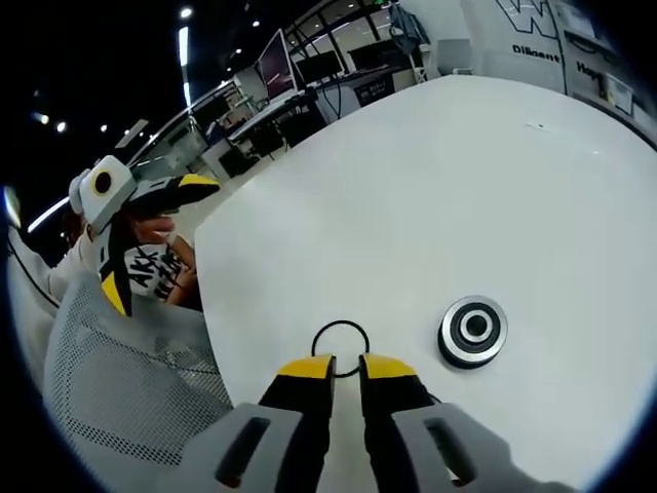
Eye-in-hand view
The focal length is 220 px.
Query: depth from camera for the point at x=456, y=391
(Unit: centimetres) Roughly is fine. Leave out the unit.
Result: 10
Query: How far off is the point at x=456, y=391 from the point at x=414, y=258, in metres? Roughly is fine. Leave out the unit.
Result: 0.11
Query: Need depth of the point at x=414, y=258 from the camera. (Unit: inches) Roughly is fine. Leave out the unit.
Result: 7
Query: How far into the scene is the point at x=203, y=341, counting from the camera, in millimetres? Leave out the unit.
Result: 205
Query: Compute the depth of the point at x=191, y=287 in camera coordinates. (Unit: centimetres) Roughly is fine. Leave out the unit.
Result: 63
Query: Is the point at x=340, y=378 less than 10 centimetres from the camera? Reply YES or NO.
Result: NO.
